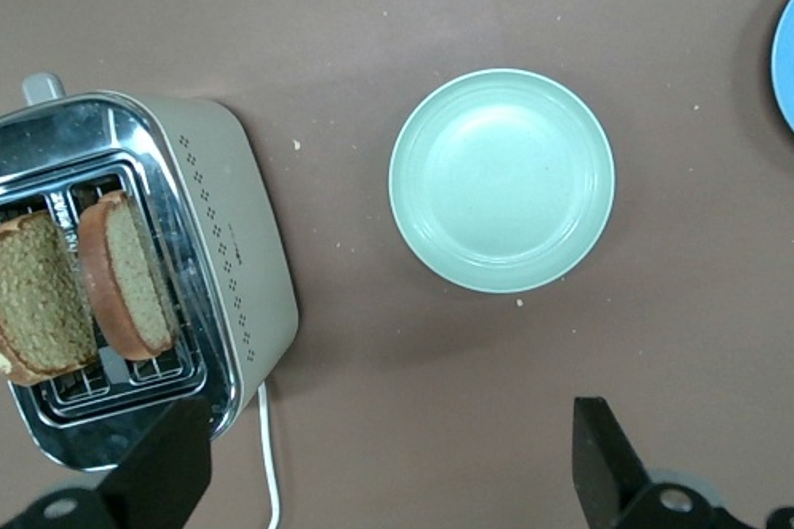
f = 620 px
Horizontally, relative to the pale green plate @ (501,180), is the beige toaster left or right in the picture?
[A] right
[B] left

[B]

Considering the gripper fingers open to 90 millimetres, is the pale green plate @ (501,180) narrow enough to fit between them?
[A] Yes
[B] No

[B]

